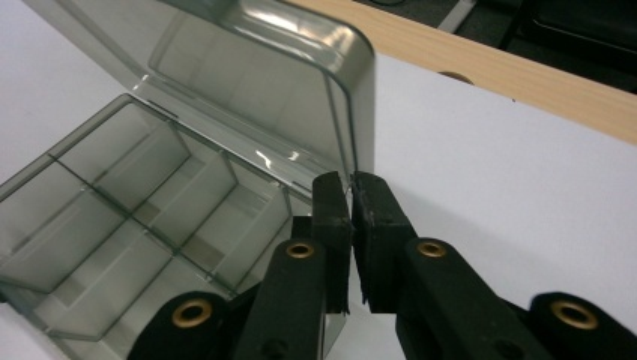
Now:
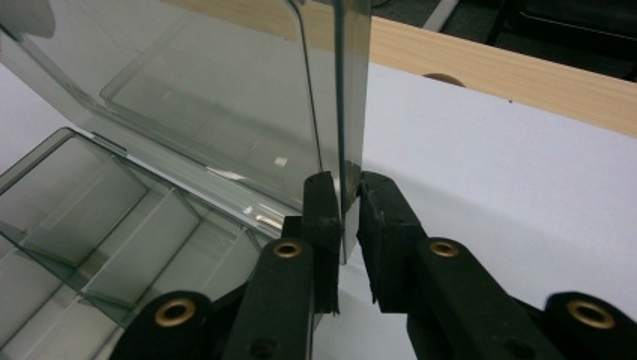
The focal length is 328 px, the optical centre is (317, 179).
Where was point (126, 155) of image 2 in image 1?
[179, 121]
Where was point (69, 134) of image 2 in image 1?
[128, 100]
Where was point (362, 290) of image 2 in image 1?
hidden
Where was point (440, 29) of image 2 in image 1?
[455, 31]
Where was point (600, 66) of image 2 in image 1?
[608, 79]
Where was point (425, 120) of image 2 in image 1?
[437, 112]
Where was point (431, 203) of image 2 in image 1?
[437, 182]
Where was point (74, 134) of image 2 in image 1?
[133, 100]
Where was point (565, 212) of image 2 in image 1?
[552, 197]
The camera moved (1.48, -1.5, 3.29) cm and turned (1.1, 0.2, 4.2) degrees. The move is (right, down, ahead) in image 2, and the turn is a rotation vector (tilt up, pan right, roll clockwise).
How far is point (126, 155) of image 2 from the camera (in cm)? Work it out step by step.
Same point in image 1: (179, 121)
Lens distortion: small
Corrected for the turn = (179, 121) rotated by (-1.1, -0.2, -4.2) degrees = (174, 138)
Disparity in x = 174 - 126 = 48 px
Pixels from centre = 174 - 317 = -143 px
Depth = (focal length × move right - pixels from centre × move ahead) / disparity = (328 × 1.48 - (-143) × 3.29) / 48 = (485.44 - (-470.47)) / 48 = 955.91 / 48 = 19.9 cm
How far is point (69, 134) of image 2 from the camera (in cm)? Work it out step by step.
Same point in image 1: (128, 100)
Lens distortion: small
Corrected for the turn = (128, 100) rotated by (-1.1, -0.2, -4.2) degrees = (122, 121)
Disparity in x = 122 - 69 = 53 px
Pixels from centre = 122 - 317 = -195 px
Depth = (focal length × move right - pixels from centre × move ahead) / disparity = (328 × 1.48 - (-195) × 3.29) / 53 = (485.44 - (-641.55)) / 53 = 1126.99 / 53 = 21.3 cm
